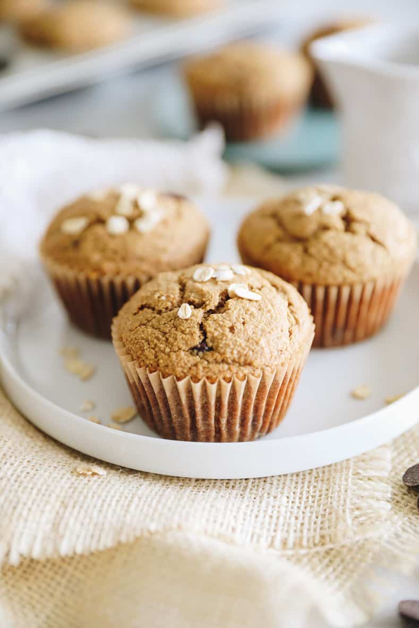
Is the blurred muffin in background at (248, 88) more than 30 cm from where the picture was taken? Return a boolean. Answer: true
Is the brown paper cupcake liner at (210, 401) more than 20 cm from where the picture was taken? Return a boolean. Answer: true
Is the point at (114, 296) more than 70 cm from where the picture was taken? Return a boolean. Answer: false
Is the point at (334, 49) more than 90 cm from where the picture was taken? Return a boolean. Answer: false
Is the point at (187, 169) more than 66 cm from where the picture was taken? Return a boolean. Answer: false
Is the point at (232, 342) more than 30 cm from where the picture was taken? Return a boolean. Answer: true
